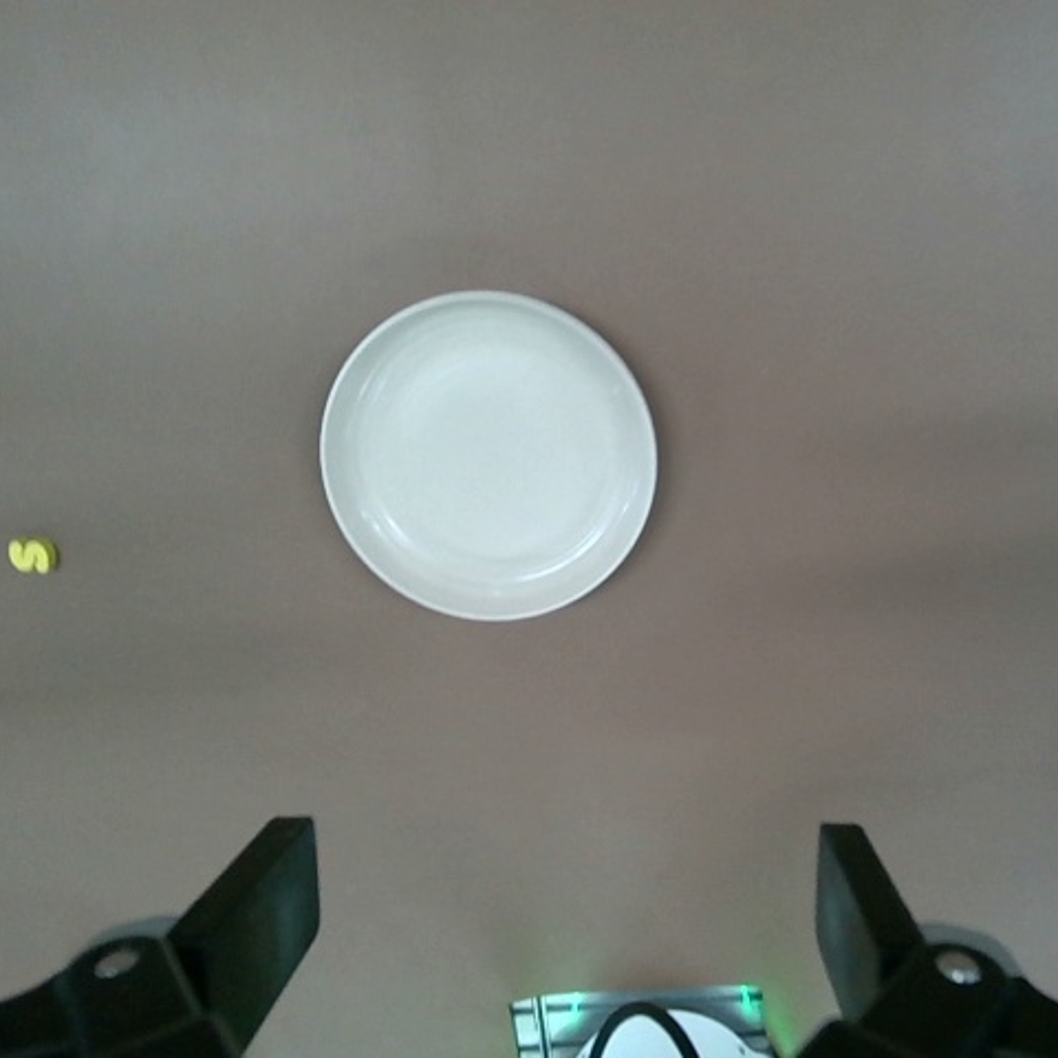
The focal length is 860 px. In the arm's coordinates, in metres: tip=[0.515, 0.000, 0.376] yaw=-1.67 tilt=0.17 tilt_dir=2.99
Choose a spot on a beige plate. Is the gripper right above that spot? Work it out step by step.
Beige plate: at (490, 455)
Spot straight below the gripper: (612, 460)
Error right in the picture: about -0.075 m
Error up in the picture: about 0.003 m
Picture right, in the arm's axes = (cos(yaw), sin(yaw)) = (cos(-1.67), sin(-1.67)) = (-0.099, -0.995)
Picture up, in the arm's axes = (-sin(yaw), cos(yaw)) = (0.995, -0.099)
Move = error right * picture right + error up * picture up = -0.075 * (-0.099, -0.995) + 0.003 * (0.995, -0.099) = (0.010, 0.074) m
Goal = tip + move = (0.515, 0.000) + (0.010, 0.074) = (0.525, 0.074) m
Length of the move = sqrt(0.010^2 + 0.074^2) = 0.075 m
Lined up (within 0.02 m)? 0.075 >= 0.02, so no
